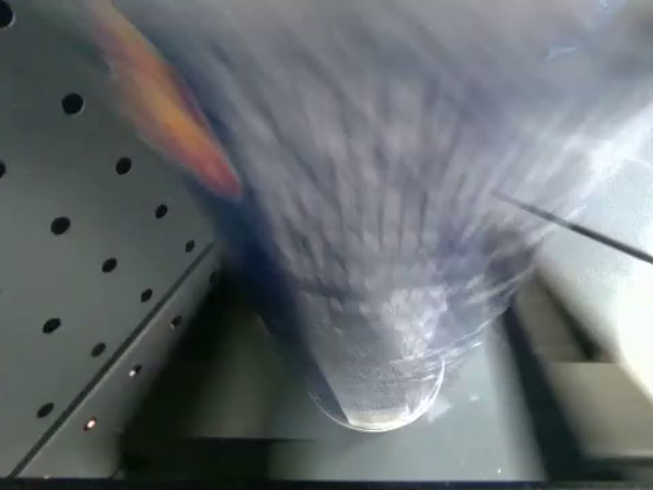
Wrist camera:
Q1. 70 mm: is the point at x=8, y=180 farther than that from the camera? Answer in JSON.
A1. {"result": true}

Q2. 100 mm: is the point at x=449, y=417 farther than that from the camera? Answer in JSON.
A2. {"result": true}

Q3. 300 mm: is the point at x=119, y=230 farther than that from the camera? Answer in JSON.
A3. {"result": false}

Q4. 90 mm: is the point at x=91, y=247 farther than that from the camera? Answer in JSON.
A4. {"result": true}

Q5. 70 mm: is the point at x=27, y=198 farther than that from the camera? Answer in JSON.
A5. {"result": true}

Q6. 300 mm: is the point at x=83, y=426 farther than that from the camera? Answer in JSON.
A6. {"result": false}

